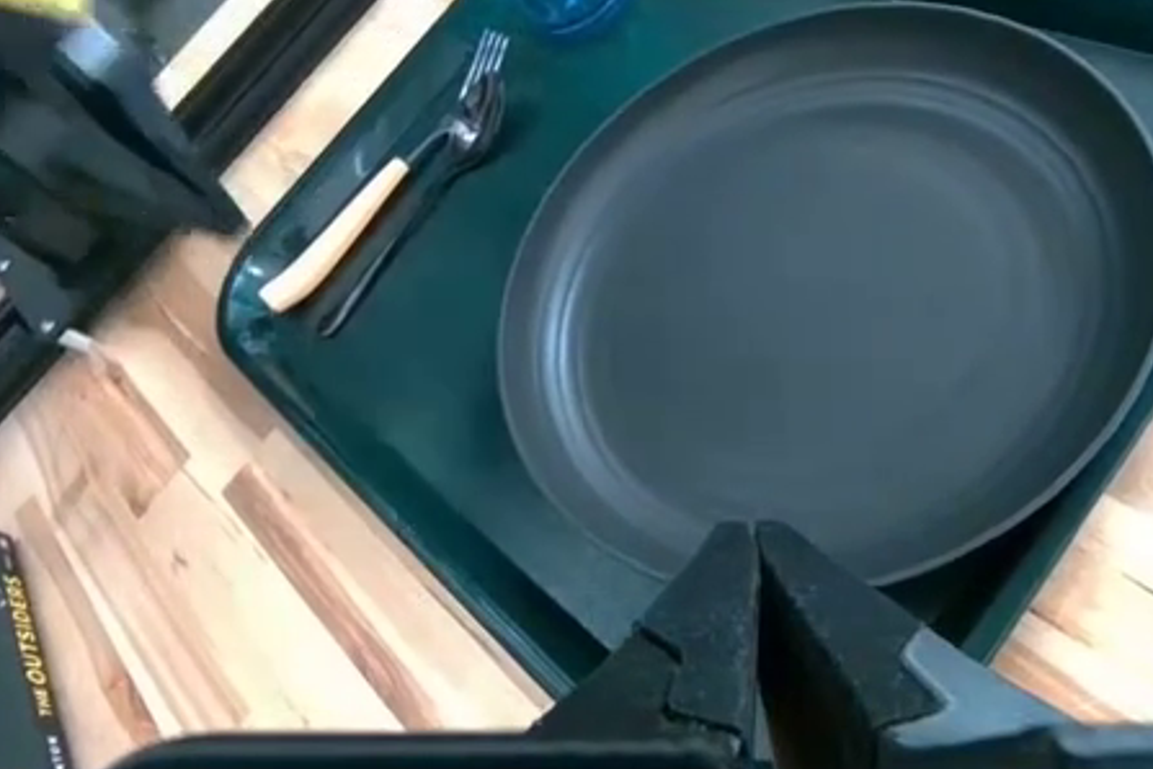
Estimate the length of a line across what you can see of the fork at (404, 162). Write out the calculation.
Physical span ≈ 20.3 cm
Opposite edges: (275, 310), (506, 46)
Span in pixels = √((506 − 275)² + (310 − 46)²) = 351 px
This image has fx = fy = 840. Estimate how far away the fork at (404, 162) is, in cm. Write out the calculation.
Depth = focal length × physical span ÷ span in pixels = 840 × 20.3 ÷ 351 = 48.6 cm
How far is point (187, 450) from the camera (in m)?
0.462
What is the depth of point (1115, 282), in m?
0.281
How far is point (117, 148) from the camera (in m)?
0.325
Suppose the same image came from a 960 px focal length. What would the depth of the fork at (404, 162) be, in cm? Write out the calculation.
Depth = focal length × physical span ÷ span in pixels = 960 × 20.3 ÷ 351 = 55.5 cm
